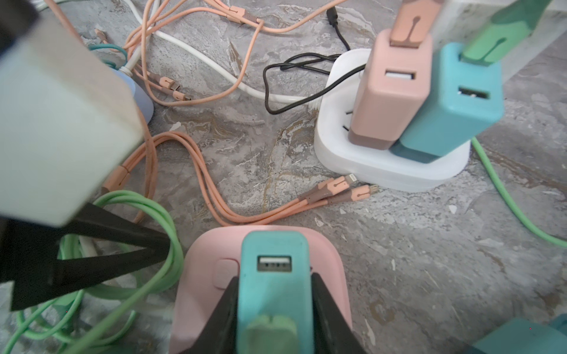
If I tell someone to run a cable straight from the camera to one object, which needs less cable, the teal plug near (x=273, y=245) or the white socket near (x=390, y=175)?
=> the teal plug
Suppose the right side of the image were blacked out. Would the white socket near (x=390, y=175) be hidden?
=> yes
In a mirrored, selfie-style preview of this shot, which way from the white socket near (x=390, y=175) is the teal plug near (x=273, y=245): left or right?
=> right
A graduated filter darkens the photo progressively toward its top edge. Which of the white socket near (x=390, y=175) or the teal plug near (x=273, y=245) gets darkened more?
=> the white socket
